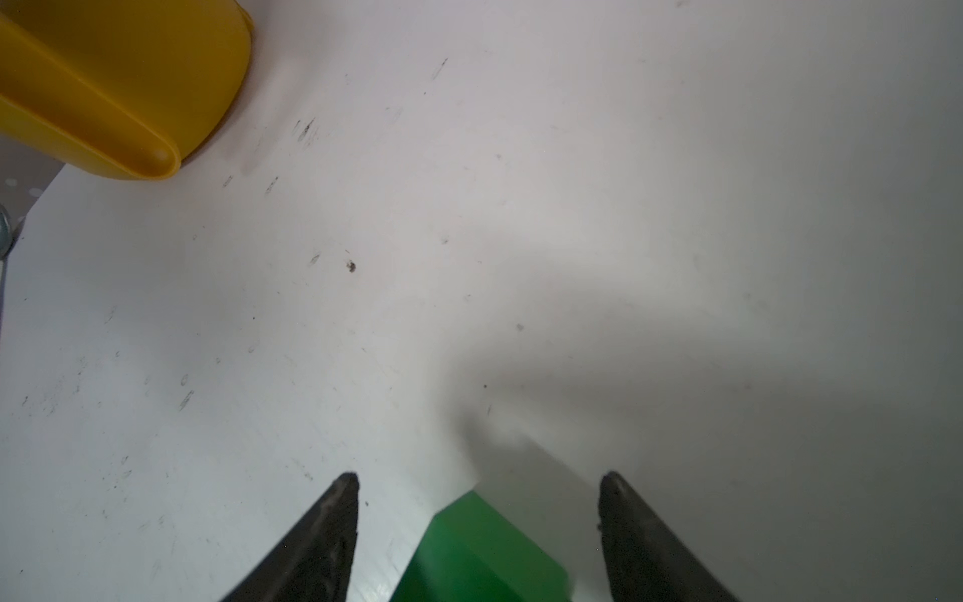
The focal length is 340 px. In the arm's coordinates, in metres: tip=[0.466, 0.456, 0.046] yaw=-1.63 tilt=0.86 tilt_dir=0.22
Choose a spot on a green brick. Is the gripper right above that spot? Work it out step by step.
Green brick: at (479, 553)
Where the gripper would land: (504, 478)
Offset right in the image: about -0.002 m
Offset up in the image: about -0.015 m
Image right, in the arm's axes = (cos(yaw), sin(yaw)) = (cos(-1.63), sin(-1.63)) = (-0.059, -0.998)
Image up, in the arm's axes = (-sin(yaw), cos(yaw)) = (0.998, -0.059)
Move = offset right * image right + offset up * image up = -0.002 * (-0.059, -0.998) + (-0.015) * (0.998, -0.059) = (-0.015, 0.003) m
Target = tip + move = (0.466, 0.456) + (-0.015, 0.003) = (0.451, 0.459) m
Distance to move = sqrt((-0.015)^2 + 0.003^2) = 0.015 m
Lined up (within 0.02 m)? 0.015 < 0.02, so yes
